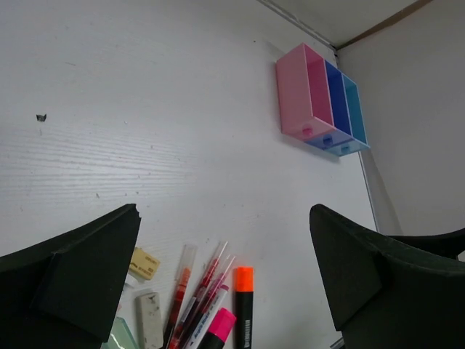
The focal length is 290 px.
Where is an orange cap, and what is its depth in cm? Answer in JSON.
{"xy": [244, 274], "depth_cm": 38.4}
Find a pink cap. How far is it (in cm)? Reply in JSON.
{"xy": [221, 325], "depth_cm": 33.9}
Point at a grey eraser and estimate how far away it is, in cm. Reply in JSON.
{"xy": [147, 303], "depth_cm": 29.1}
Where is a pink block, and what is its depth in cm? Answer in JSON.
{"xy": [301, 70], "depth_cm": 53.4}
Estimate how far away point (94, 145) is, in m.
0.304
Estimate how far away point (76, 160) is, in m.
0.289
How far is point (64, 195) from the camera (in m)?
0.274
